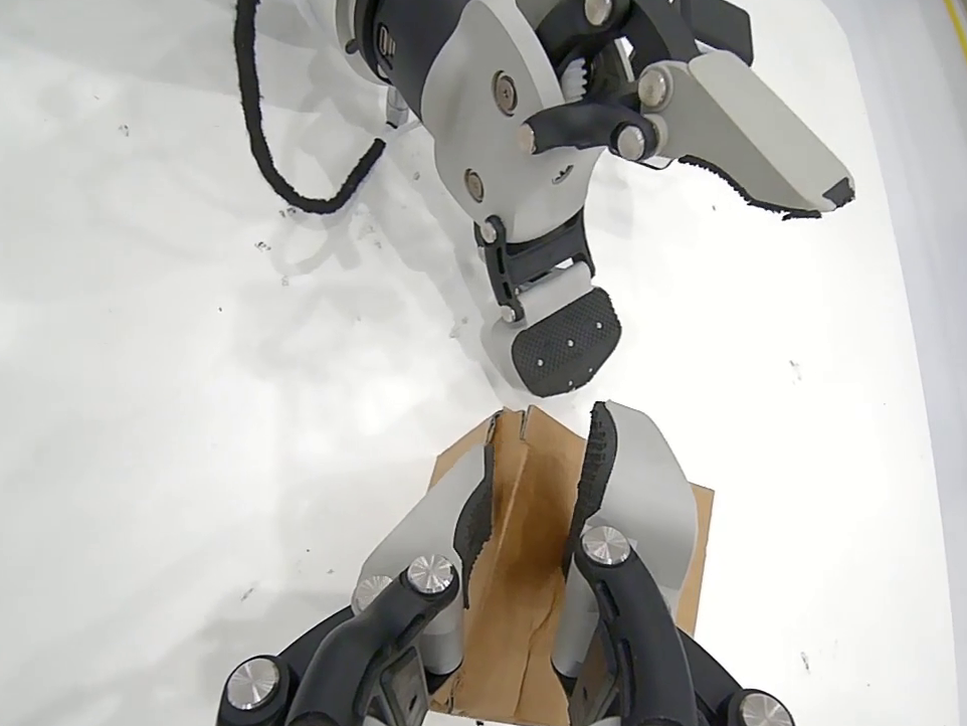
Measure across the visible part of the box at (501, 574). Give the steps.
Actual size: about 8.2 cm
Endpoints: (493, 720), (511, 412)
Apparent size = sqrt((511 - 493)^2 + (720 - 412)^2) = 309 px
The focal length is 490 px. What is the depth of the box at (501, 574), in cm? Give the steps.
Depth = focal length * actual size / apparent size = 490 * 8.2 / 309 = 13.0 cm
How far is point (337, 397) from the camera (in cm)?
20.9
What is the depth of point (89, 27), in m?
0.203
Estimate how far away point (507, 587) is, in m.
0.123
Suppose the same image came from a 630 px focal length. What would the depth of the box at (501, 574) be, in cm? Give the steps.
Depth = focal length * actual size / apparent size = 630 * 8.2 / 309 = 16.7 cm
